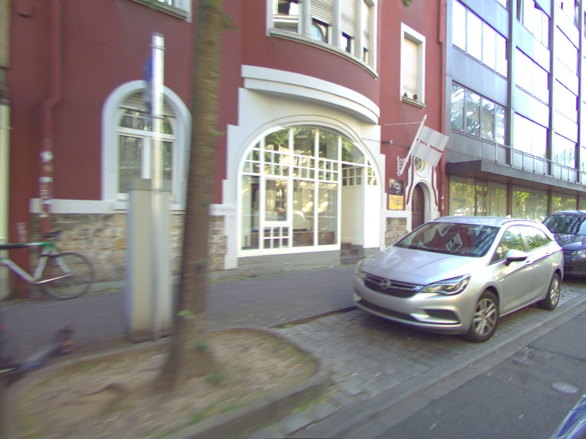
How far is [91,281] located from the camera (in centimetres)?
574

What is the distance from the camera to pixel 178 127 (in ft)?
23.0

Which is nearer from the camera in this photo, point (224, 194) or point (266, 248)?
point (224, 194)

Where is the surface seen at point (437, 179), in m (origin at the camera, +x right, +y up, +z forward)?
(5.07, 1.34, 12.57)

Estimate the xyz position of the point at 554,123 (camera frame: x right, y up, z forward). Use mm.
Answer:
(15114, 5325, 20543)

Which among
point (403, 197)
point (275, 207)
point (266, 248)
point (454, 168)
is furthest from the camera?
point (454, 168)

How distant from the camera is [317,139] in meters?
10.8

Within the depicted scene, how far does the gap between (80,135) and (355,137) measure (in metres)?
6.53

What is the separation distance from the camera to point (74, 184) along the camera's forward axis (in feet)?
19.0

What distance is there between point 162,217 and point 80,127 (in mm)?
1886

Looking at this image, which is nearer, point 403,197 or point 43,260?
point 43,260

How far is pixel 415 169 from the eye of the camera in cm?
1175

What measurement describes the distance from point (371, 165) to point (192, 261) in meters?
5.79

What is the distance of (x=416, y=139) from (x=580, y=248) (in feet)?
15.8

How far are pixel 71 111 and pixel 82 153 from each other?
645 millimetres

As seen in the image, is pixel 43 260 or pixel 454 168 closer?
pixel 43 260

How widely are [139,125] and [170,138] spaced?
691 millimetres

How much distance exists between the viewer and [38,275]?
18.0 feet

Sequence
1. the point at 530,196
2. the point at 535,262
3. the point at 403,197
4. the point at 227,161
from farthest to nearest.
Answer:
1. the point at 530,196
2. the point at 403,197
3. the point at 227,161
4. the point at 535,262

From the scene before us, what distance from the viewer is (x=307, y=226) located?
10412 mm

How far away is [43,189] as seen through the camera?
5.43 meters

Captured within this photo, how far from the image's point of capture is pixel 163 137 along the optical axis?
693cm

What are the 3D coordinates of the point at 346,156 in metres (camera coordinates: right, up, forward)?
(1.73, 1.96, 11.61)
